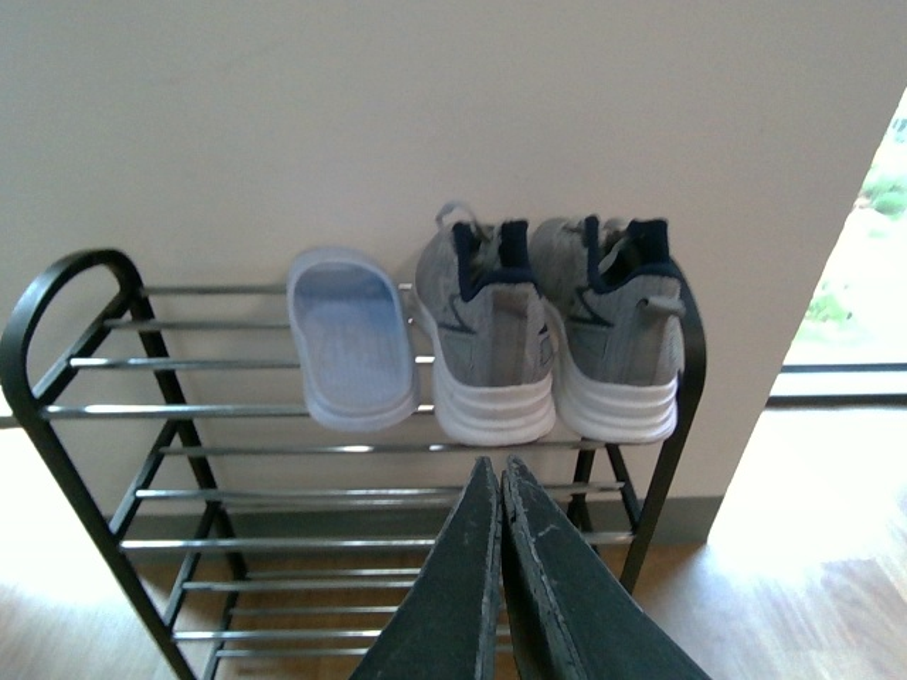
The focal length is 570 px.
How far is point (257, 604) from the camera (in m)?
0.823
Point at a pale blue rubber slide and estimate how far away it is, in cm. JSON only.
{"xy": [347, 319], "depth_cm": 45.6}
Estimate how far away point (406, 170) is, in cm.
50.1
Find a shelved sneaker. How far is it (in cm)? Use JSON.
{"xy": [631, 395], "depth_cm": 32.8}
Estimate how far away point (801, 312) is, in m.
0.613
